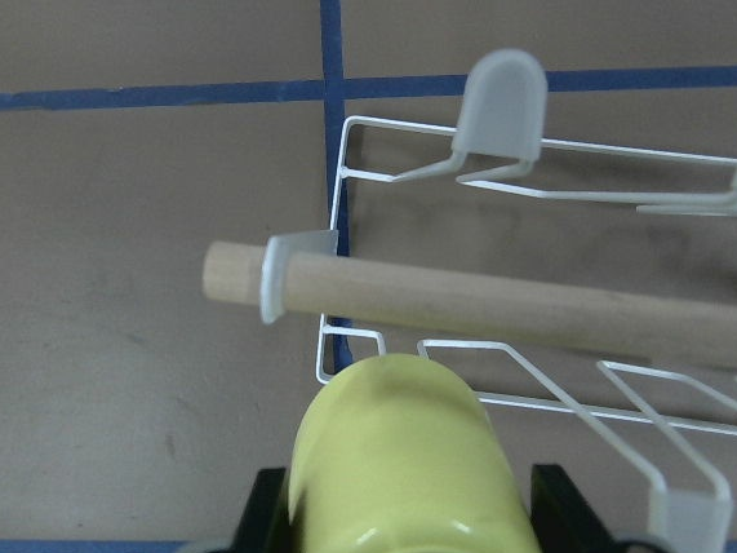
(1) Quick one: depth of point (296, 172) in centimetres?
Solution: Roughly 30.2 cm from the viewpoint.
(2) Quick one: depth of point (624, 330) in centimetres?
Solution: Roughly 12.8 cm from the viewpoint.
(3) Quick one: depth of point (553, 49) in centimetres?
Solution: Roughly 29.1 cm from the viewpoint.
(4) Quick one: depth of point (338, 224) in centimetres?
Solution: Roughly 30.3 cm from the viewpoint.
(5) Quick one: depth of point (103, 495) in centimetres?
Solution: Roughly 32.0 cm from the viewpoint.
